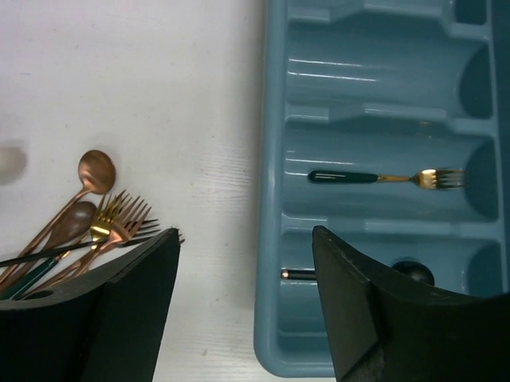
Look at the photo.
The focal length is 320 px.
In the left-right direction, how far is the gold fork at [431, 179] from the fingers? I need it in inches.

Approximately 8.8 inches to the right.

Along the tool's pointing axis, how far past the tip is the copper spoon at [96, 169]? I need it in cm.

Something like 16.2 centimetres.

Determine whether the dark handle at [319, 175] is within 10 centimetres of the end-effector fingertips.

No.

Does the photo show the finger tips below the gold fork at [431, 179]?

Yes.

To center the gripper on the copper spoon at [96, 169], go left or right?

Easy: left.

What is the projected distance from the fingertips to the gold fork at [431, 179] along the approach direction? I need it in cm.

18.0 centimetres.

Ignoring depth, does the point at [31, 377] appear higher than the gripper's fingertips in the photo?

No.

